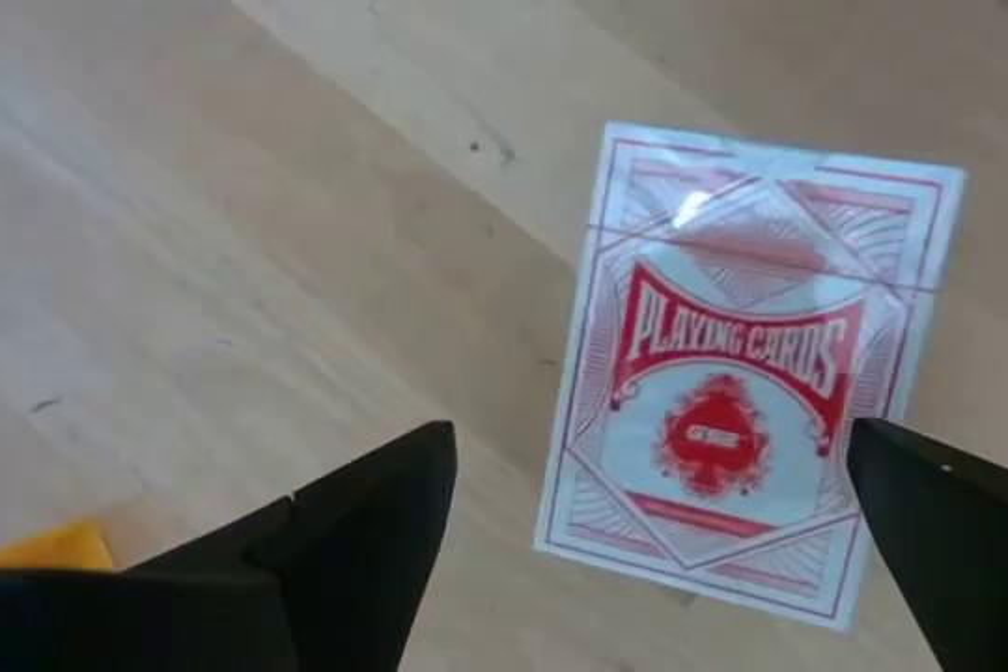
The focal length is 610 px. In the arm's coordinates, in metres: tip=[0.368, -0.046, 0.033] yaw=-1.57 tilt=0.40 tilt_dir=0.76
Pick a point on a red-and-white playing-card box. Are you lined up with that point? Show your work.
Red-and-white playing-card box: pixel (740, 364)
Going straight down, the gripper lands at: (659, 432)
Offset right in the image: about 0.015 m
Offset up in the image: about 0.014 m
Image right, in the arm's axes = (cos(yaw), sin(yaw)) = (cos(-1.57), sin(-1.57)) = (0.001, -1.000)
Image up, in the arm's axes = (-sin(yaw), cos(yaw)) = (1.000, 0.001)
Move = offset right * image right + offset up * image up = 0.015 * (0.001, -1.000) + 0.014 * (1.000, 0.001) = (0.014, -0.015) m
Target = tip + move = (0.368, -0.046) + (0.014, -0.015) = (0.382, -0.061) m
Length of the move = sqrt(0.014^2 + (-0.015)^2) = 0.021 m
Lined up (within 0.02 m)? 0.021 >= 0.02, so no
